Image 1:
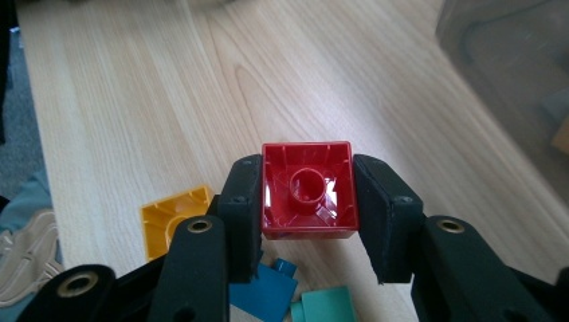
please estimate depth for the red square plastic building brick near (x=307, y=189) 103 mm
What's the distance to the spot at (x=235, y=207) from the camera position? 73 mm
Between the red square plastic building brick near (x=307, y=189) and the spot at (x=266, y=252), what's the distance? 51 mm
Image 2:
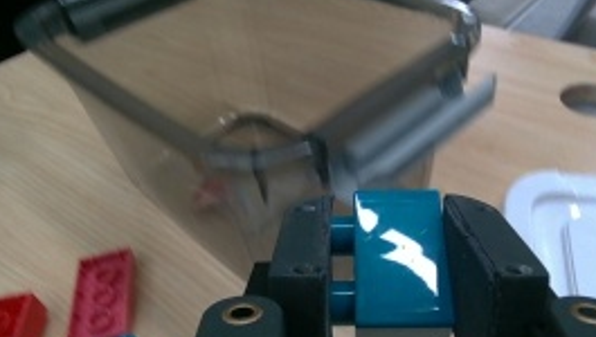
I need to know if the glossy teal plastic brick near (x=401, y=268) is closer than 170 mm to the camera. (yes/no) yes
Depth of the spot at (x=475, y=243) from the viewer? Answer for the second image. 78 mm
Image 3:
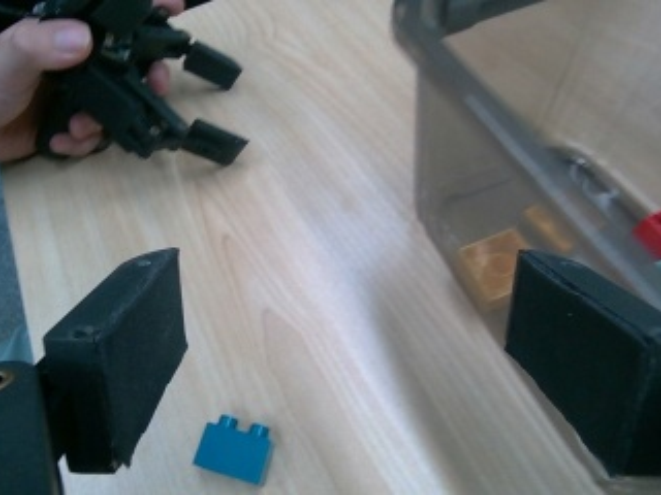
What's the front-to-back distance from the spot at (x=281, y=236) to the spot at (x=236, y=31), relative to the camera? 117 mm
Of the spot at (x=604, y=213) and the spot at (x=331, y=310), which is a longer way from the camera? the spot at (x=331, y=310)
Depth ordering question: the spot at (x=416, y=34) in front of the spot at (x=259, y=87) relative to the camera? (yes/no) yes
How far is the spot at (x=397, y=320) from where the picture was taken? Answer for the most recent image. 245 mm
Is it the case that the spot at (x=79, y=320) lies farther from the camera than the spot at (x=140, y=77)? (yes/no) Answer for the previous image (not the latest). no
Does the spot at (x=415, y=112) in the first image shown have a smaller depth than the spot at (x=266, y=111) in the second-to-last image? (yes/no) yes
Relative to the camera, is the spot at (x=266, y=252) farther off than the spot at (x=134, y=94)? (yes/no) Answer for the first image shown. no
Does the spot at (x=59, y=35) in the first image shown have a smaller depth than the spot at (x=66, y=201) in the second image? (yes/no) yes
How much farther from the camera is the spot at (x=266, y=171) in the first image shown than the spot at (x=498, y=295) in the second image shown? 39 mm
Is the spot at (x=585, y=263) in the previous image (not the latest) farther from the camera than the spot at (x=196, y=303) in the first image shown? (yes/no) yes
